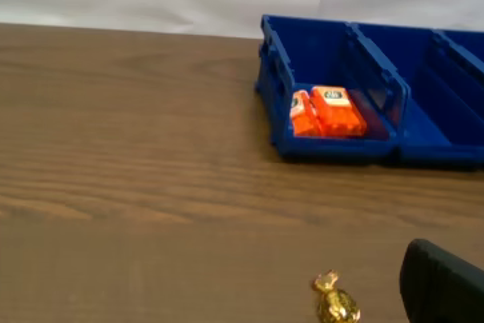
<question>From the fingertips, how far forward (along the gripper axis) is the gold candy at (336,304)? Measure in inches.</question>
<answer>4.4 in</answer>
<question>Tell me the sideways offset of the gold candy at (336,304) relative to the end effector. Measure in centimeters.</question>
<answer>right: 8.4 cm</answer>
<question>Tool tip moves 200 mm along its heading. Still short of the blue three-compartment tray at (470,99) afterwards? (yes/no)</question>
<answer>yes</answer>
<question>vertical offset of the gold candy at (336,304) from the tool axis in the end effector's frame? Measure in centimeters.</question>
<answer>down: 14.8 cm</answer>
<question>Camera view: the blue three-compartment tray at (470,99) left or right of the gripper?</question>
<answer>right</answer>
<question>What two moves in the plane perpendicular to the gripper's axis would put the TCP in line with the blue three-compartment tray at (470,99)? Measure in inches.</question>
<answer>right: 10.0 in / down: 4.1 in</answer>
